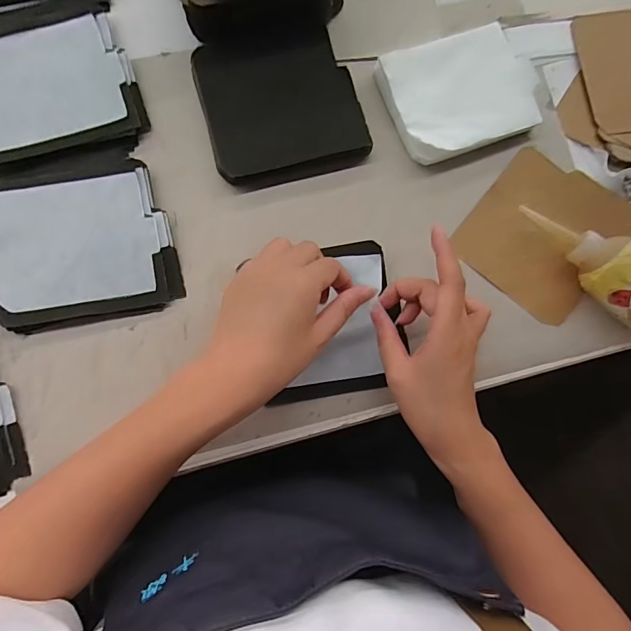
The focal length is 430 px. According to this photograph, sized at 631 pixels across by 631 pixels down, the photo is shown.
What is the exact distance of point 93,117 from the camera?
0.383 meters

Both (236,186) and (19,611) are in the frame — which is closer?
(19,611)

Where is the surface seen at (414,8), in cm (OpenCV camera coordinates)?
(9.7, -30.1, 42.5)

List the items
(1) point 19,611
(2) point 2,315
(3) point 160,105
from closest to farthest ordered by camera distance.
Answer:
(1) point 19,611, (2) point 2,315, (3) point 160,105

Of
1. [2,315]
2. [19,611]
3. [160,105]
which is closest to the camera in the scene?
[19,611]

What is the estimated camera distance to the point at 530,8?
0.434 m

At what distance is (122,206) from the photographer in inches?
14.72

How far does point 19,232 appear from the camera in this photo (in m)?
0.366

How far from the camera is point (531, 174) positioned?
1.318 ft

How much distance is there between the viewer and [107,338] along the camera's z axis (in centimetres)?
36.9

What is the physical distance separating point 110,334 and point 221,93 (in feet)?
0.769

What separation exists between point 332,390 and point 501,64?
340 mm

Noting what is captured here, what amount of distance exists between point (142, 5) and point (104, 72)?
0.088 metres

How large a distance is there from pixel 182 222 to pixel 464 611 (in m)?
0.353

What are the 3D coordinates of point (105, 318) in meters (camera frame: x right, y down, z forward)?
(-0.178, 0.003, 0.370)

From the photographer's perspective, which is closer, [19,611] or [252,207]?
[19,611]

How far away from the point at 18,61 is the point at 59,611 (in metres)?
0.438

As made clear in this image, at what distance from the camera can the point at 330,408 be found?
1.221 ft

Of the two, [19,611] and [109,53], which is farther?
[109,53]

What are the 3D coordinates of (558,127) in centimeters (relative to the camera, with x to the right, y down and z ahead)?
(23.2, -17.9, 41.4)

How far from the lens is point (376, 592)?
239 mm

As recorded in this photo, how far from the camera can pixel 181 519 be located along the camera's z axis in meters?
0.348

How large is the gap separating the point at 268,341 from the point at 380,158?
0.740 ft
